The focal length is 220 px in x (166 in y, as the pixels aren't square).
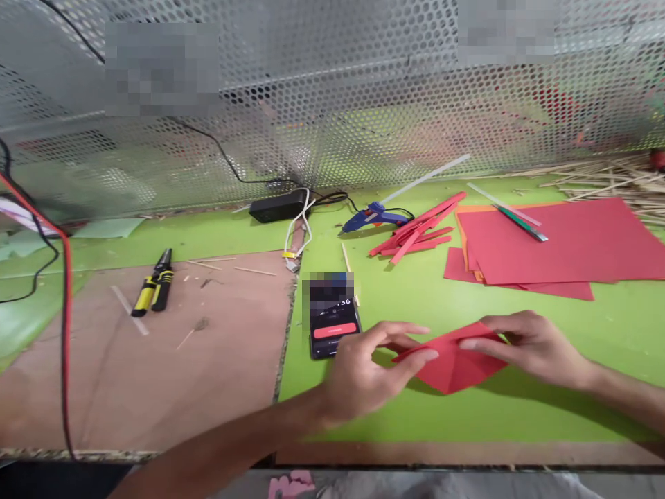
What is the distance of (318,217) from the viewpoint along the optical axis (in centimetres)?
52.5

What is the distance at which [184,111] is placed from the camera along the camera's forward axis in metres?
2.071

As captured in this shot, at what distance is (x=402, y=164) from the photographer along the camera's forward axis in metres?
2.153

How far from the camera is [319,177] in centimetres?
259.0

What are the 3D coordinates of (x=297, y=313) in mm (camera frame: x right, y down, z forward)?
(-58, 143, 383)

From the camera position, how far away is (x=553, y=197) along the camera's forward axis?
1.294 ft

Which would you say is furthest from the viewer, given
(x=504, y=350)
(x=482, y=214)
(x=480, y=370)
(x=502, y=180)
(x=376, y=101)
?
(x=376, y=101)

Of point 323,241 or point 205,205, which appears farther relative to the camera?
point 205,205

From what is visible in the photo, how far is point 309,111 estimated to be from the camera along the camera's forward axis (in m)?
1.865

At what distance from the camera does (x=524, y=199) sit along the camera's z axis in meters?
0.411

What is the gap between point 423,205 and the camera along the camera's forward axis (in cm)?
47.1

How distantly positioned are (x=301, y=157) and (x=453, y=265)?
247.6 centimetres

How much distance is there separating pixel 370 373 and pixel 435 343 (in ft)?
0.248

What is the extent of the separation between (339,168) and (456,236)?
2.269m

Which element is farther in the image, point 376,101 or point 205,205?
point 376,101

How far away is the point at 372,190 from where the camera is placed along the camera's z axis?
0.537 m

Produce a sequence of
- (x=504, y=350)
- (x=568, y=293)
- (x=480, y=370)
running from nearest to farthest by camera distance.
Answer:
1. (x=504, y=350)
2. (x=480, y=370)
3. (x=568, y=293)

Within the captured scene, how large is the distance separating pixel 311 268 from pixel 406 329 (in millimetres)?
254

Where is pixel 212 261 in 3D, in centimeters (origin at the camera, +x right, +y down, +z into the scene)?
(-26.2, 3.5, 53.7)

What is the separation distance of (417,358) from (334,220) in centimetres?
38.8

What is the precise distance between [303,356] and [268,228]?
37.7 centimetres

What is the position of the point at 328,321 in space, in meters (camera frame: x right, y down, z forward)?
(-0.005, 0.150, 0.346)

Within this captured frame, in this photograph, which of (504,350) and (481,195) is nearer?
(504,350)
